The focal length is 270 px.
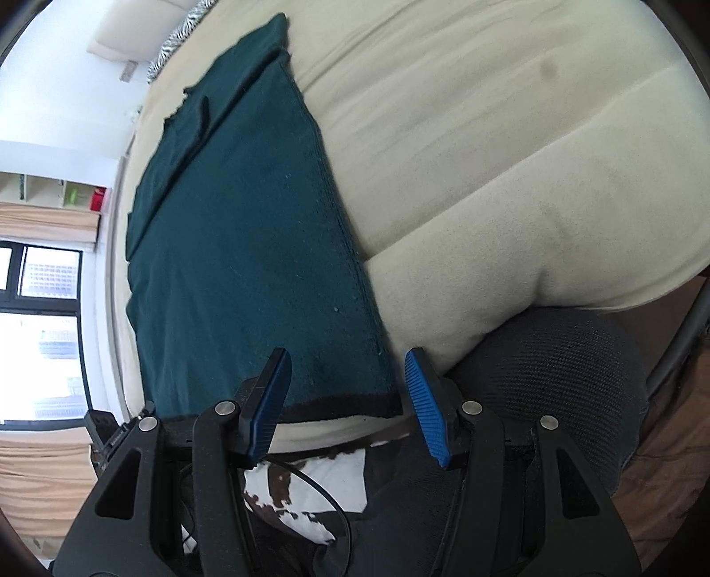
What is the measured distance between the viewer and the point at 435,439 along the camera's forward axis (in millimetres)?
70

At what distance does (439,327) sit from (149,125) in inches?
36.11

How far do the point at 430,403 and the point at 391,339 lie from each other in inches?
2.38

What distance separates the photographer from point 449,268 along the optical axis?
0.405 feet

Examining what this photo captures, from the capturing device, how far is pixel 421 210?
0.459 feet

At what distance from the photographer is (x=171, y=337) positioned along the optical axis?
0.30 m

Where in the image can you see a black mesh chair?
(567, 377)

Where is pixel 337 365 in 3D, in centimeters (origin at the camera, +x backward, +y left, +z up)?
(-15.6, 0.6, -4.7)

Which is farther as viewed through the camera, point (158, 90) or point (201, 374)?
point (158, 90)

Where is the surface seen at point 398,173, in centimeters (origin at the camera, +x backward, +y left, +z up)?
(-14.7, -3.0, 6.5)

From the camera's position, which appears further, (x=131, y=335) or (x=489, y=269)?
(x=131, y=335)

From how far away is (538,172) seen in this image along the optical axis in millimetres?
96

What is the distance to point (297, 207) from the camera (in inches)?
7.32

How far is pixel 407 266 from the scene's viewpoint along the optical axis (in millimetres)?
137

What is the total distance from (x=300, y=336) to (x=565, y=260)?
6.18 inches

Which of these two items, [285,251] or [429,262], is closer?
[429,262]

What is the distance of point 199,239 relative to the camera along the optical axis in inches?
10.32

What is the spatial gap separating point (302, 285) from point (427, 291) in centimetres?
8.3
